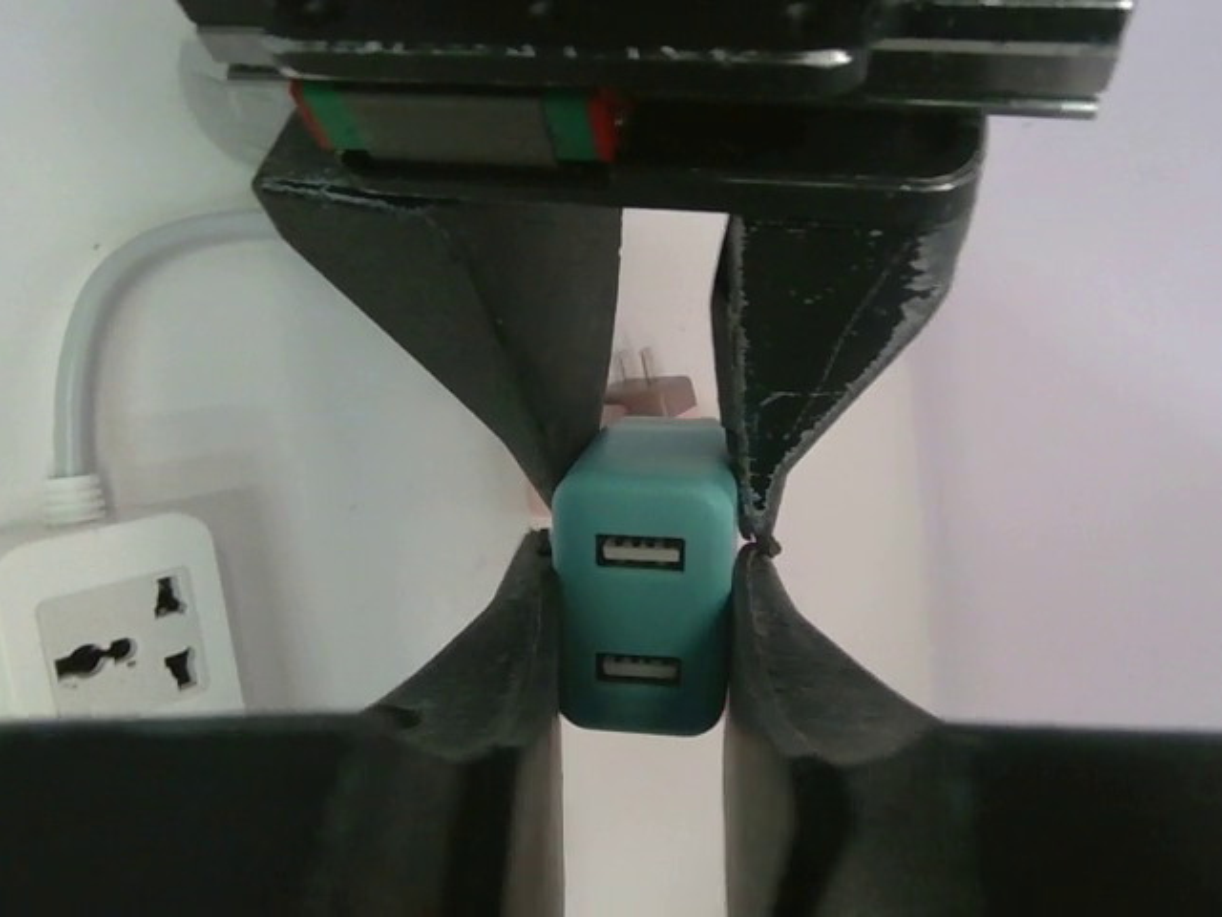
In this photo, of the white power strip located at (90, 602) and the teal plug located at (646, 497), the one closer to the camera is the teal plug.
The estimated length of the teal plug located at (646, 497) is five centimetres.
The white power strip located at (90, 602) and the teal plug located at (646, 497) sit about sixteen centimetres from each other.
